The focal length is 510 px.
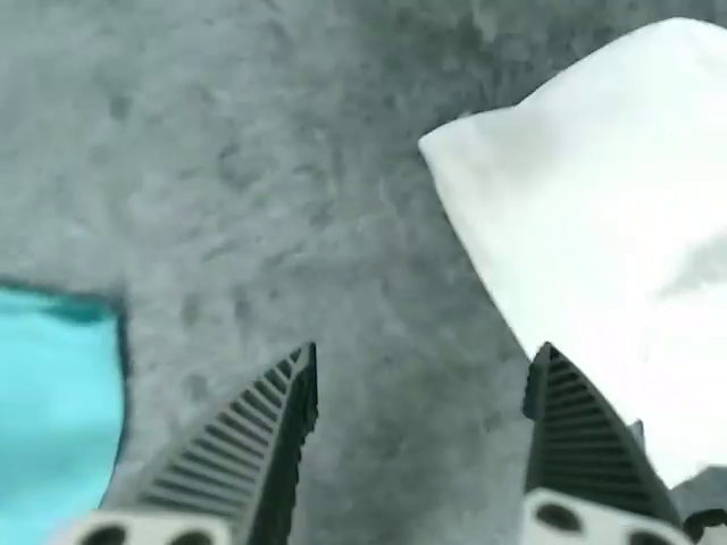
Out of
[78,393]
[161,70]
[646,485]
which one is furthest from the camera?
[78,393]

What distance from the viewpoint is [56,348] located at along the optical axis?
0.19 metres

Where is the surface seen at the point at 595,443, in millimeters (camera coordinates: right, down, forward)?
(41, 30, 91)

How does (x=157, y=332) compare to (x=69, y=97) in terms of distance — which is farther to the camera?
(x=157, y=332)

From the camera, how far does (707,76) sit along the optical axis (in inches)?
7.12

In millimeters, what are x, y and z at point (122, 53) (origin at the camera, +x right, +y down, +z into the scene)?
(-78, -72, 168)

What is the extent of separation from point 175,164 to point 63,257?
0.181ft

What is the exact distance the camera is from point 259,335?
0.665ft

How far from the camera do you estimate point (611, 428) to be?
0.09 metres

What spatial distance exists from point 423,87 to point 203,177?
8.3 cm

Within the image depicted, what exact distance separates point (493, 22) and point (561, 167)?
0.06 m

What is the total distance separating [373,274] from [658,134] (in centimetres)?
11.5

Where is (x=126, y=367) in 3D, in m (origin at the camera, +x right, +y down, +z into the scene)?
(-0.093, 0.037, 0.204)

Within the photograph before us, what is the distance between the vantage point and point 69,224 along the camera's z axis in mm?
185

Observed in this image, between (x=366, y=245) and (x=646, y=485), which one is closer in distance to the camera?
(x=646, y=485)

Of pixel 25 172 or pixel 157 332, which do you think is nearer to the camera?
pixel 25 172

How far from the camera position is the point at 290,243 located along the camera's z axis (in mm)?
191

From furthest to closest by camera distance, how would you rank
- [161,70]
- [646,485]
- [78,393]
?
[78,393], [161,70], [646,485]

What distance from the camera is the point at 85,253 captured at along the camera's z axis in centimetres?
18.8

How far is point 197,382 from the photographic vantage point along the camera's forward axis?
20.8cm

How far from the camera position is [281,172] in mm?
183

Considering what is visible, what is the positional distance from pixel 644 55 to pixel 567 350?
4.45 inches

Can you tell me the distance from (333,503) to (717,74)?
0.23 metres
